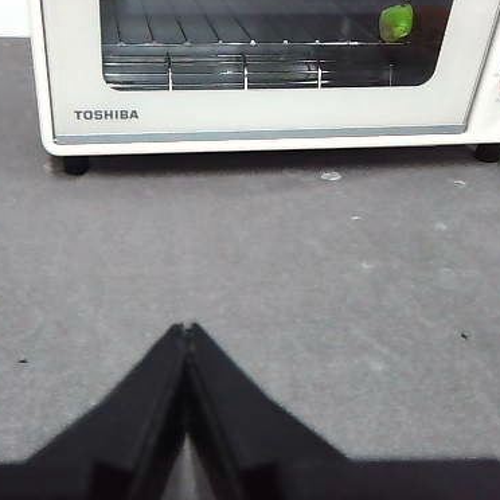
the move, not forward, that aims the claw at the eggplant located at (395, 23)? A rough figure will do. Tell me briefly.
It needs 14 cm to the right and 5 cm up.
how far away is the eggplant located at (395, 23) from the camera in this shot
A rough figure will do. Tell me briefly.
About 40 cm.
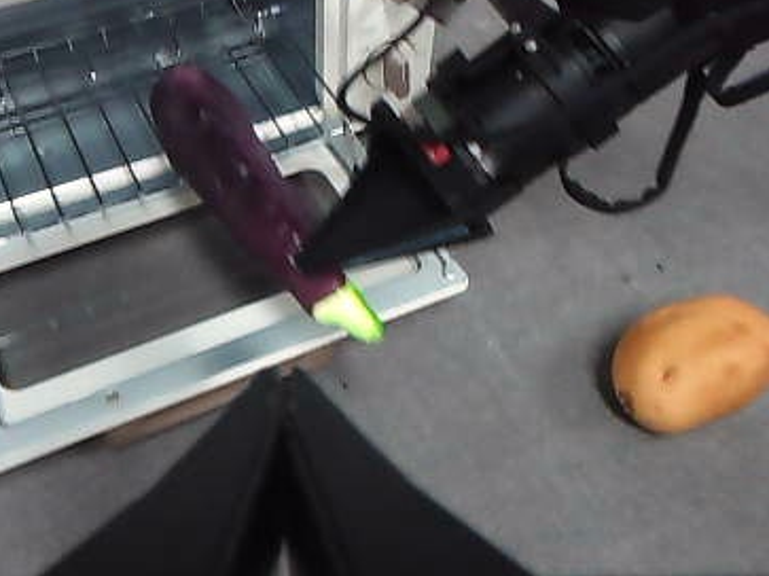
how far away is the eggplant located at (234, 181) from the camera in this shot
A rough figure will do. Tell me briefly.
About 51 cm.
